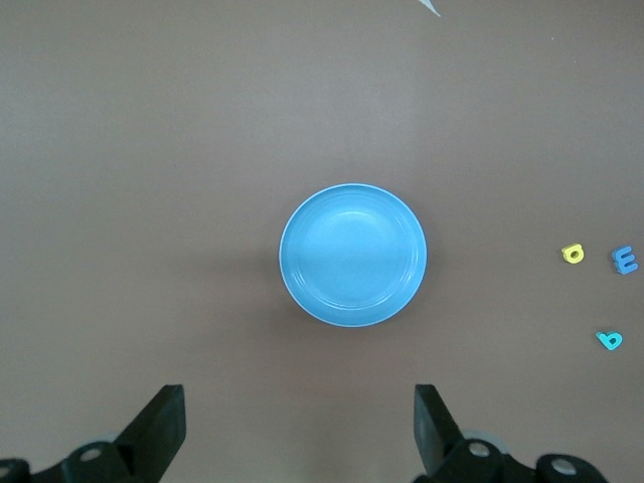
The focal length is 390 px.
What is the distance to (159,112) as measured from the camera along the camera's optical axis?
51.6cm

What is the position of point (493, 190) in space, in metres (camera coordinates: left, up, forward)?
(-0.229, 0.075, 0.527)

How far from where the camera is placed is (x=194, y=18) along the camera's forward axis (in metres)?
0.495

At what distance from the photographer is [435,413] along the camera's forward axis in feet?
0.412

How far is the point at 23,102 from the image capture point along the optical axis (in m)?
0.518

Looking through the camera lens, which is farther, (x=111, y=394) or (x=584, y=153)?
(x=111, y=394)

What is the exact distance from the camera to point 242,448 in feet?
1.984

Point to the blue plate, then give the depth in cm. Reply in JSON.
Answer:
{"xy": [352, 256], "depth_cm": 54.0}

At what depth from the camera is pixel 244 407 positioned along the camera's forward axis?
0.592 m

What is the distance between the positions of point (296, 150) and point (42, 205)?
36.5 centimetres

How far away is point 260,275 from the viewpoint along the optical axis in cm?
55.4

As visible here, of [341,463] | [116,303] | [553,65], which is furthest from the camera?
[341,463]

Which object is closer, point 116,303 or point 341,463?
point 116,303

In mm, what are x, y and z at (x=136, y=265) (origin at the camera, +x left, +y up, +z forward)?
(270, -28, 555)

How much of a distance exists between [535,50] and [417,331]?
1.326 feet

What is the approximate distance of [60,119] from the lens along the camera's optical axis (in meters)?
0.521

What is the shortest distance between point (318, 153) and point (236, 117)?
11.8 cm

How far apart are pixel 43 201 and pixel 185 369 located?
312 mm
